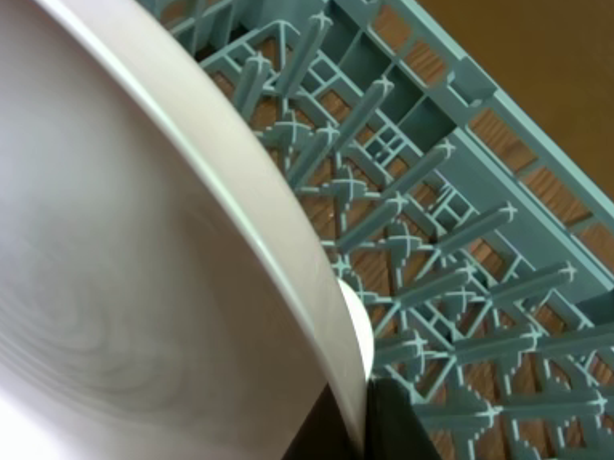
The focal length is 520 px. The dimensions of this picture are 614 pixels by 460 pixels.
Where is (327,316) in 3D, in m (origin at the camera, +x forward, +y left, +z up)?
(0.074, -0.003, -0.012)

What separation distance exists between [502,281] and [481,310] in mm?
31

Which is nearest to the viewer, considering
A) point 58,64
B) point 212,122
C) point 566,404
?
point 212,122

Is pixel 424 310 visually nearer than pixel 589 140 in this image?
Yes

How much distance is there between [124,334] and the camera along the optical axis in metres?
0.133

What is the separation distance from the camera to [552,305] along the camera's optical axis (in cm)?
38.8

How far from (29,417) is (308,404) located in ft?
0.339

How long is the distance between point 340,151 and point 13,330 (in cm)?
24.9

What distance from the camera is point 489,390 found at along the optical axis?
1.160ft

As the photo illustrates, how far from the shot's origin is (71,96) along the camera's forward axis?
91 mm

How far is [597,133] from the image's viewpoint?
0.420 metres

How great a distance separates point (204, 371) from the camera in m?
0.127

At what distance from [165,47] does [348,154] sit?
316 millimetres

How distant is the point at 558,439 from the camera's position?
0.346 meters

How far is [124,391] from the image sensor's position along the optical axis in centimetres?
14.9

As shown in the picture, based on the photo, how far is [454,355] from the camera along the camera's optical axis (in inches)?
13.32

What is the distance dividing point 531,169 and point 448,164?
0.202ft

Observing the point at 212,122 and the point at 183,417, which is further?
the point at 183,417

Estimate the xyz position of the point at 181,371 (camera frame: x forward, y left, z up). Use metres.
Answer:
(0.131, 0.030, -0.034)

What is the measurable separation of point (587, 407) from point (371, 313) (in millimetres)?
138

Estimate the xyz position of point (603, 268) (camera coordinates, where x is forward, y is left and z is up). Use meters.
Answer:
(0.347, -0.209, -0.027)

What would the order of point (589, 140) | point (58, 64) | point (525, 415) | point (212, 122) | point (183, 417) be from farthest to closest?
point (589, 140) > point (525, 415) > point (183, 417) > point (58, 64) > point (212, 122)
